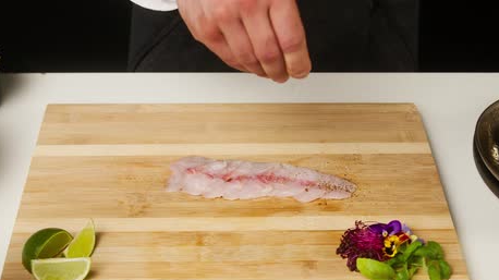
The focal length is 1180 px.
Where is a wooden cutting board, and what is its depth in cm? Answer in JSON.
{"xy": [224, 234], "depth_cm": 106.1}
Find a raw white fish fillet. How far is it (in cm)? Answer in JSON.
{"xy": [254, 180], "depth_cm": 110.8}
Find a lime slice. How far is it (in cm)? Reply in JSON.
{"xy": [60, 271], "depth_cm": 101.5}
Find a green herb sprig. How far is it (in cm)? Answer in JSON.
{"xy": [405, 272], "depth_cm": 101.2}
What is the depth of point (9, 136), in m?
1.182
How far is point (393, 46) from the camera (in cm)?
138.7
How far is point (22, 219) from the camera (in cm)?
107.3
